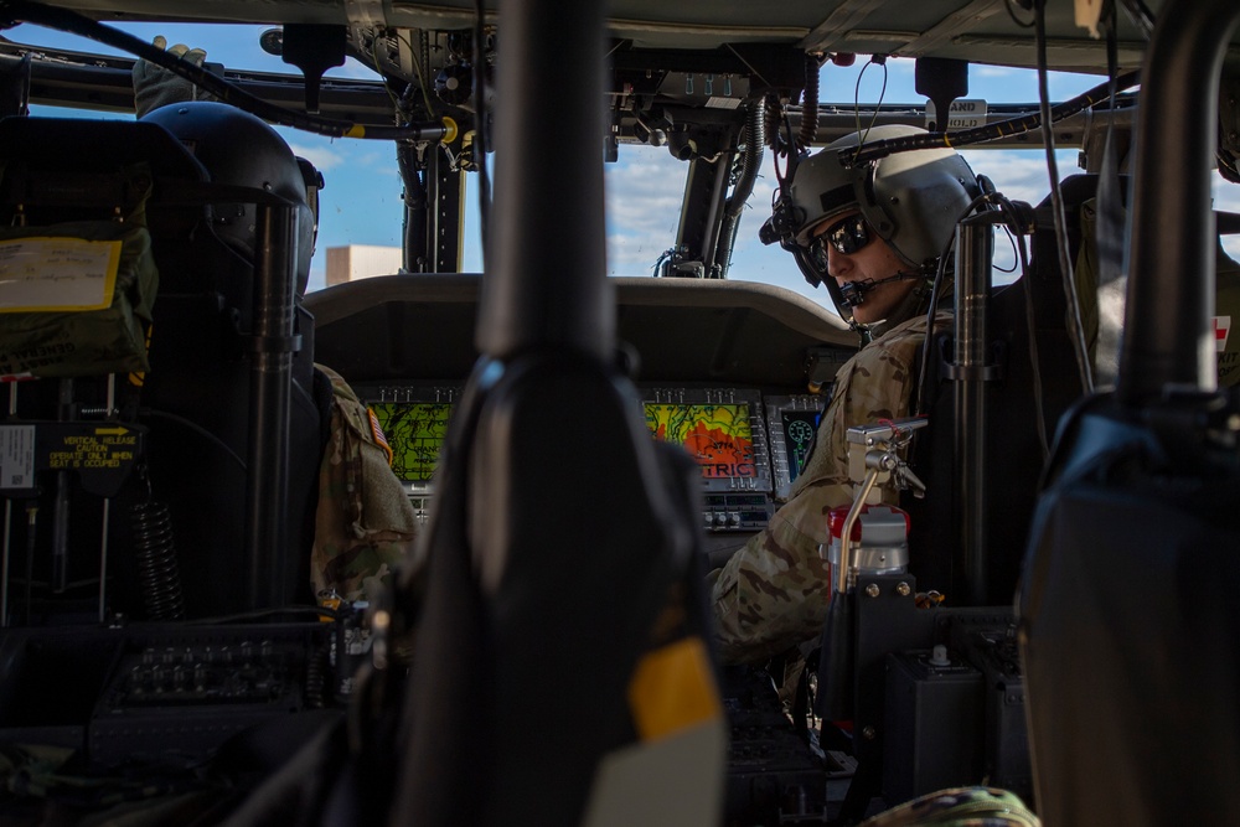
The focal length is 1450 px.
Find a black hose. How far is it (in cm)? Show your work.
Location: (988, 128)
Edge pixels: (842, 163), (1137, 81)
Apparent size = √((1137 − 842)² + (163 − 81)²) = 306 px
True size ≈ 50.9 cm
Depth = focal length × true size ÷ apparent size = 1450 × 50.9 ÷ 306 = 241.2 cm
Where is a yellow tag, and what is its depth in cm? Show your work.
Location: (673, 689)
Edge pixels: (640, 738), (703, 645)
Apparent size = √((703 − 640)² + (738 − 645)²) = 112 px
True size ≈ 7.6 cm
Depth = focal length × true size ÷ apparent size = 1450 × 7.6 ÷ 112 = 98.4 cm
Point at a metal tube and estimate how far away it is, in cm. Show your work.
Location: (272, 409)
Edge pixels: (264, 606), (275, 205)
Apparent size = √((275 − 264)² + (606 − 205)²) = 401 px
True size ≈ 55.2 cm
Depth = focal length × true size ÷ apparent size = 1450 × 55.2 ÷ 401 = 199.6 cm
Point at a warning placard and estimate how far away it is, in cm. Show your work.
Location: (93, 450)
Edge pixels: (47, 456), (137, 444)
Apparent size = √((137 − 47)² + (456 − 444)²) = 91 px
True size ≈ 11.7 cm
Depth = focal length × true size ÷ apparent size = 1450 × 11.7 ÷ 91 = 186.4 cm
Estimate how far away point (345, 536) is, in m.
2.253
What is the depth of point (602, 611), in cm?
95.7
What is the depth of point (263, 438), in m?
1.995
